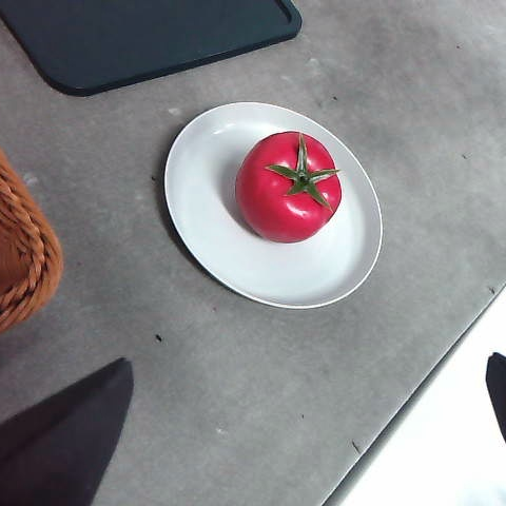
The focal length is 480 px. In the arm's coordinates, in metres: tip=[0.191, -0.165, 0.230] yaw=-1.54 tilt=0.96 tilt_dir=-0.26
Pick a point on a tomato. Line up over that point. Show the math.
Tomato: at (288, 187)
Spot straight below the gripper: (181, 471)
Gap right in the image ≈ 0.039 m
Gap up in the image ≈ 0.179 m
Image right, in the arm's axes = (cos(yaw), sin(yaw)) = (cos(-1.54), sin(-1.54)) = (0.031, -1.000)
Image up, in the arm's axes = (-sin(yaw), cos(yaw)) = (1.000, 0.031)
Move = gap right × image right + gap up × image up = 0.039 × (0.031, -1.000) + 0.179 × (1.000, 0.031) = (0.180, -0.033) m
Goal = tip + move = (0.191, -0.165) + (0.180, -0.033) = (0.371, -0.198) m
Length of the move = √(0.180² + (-0.033)²) = 0.183 m
Lined up before the move (within 0.02 m)? 0.183 ≥ 0.02, so no
